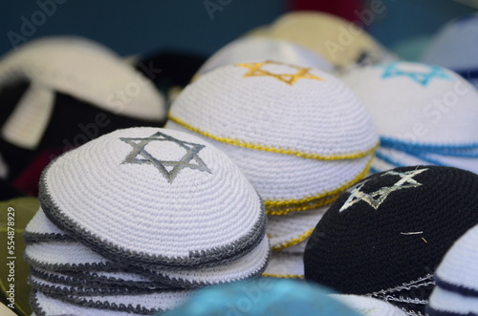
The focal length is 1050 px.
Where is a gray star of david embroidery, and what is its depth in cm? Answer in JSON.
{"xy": [164, 163], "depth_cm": 68.3}
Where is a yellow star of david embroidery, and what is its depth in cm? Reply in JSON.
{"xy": [279, 76], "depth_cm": 83.1}
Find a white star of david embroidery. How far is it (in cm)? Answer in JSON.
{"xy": [381, 191], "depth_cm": 71.5}
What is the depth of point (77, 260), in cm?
66.6
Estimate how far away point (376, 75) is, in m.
0.92
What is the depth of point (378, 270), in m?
0.69
